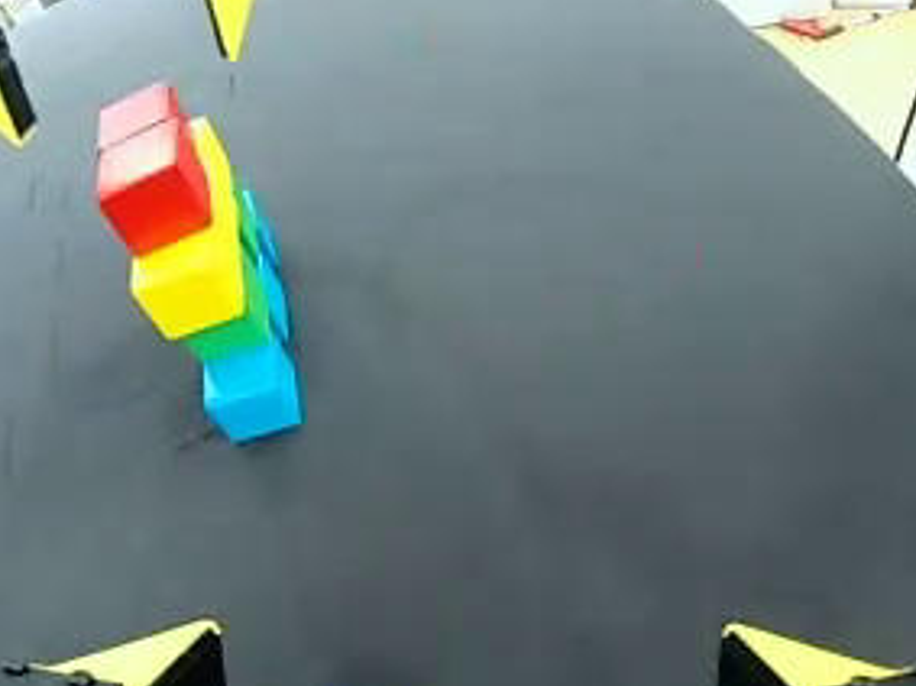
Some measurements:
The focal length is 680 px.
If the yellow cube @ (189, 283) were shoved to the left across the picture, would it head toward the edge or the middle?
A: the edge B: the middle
A
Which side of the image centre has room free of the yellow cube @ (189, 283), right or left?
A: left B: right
B
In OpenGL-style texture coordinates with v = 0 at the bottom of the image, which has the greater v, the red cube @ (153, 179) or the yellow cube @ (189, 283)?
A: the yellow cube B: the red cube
B
